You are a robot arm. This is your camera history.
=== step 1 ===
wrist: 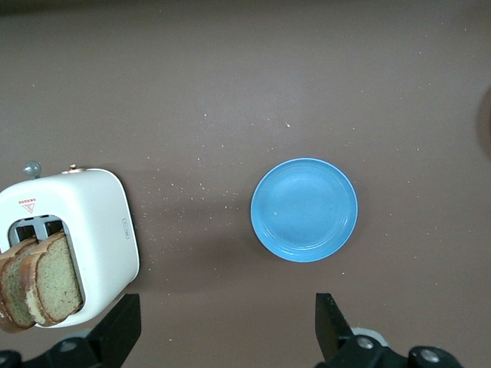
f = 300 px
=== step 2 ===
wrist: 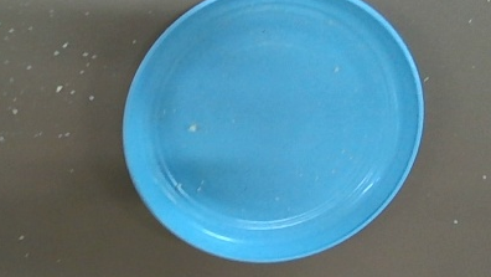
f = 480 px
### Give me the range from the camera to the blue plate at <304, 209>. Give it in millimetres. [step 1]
567 mm from the camera.

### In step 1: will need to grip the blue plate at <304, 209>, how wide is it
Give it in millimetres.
Maybe 197 mm.

